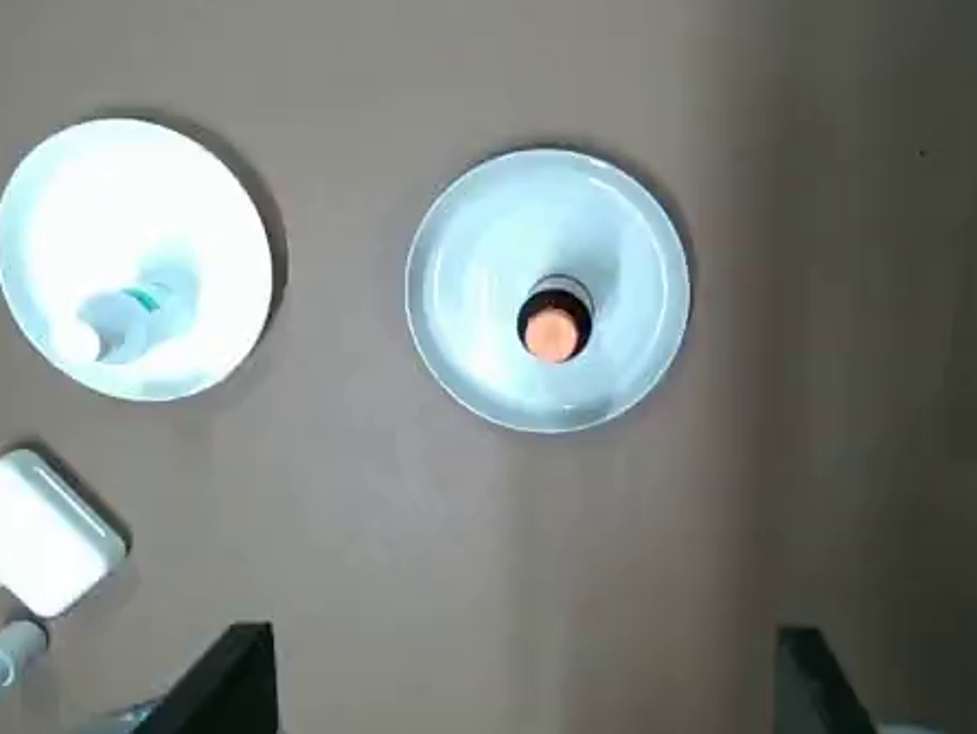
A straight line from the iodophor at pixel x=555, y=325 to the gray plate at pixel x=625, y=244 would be 110 mm long.
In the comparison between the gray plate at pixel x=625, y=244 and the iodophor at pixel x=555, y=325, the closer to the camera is the iodophor.
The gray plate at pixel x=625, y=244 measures 185 mm across.
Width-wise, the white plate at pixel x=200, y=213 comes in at 185 mm.
